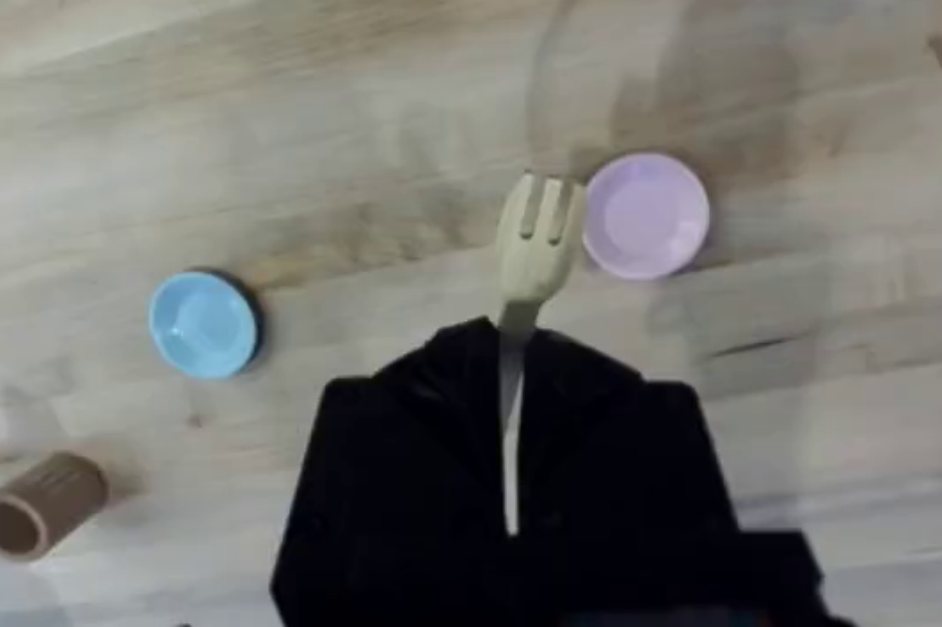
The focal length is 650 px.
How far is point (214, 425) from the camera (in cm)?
48.9
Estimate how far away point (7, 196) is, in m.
0.46
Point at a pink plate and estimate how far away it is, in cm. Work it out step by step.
Position in the image: (647, 203)
Endpoints: (646, 153), (646, 277)
Apparent size = 277 - 153 = 124 px
Real size ~ 7.7 cm
Distance = focal length * real size / apparent size = 650 * 7.7 / 124 = 40.4 cm
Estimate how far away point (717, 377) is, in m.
0.43
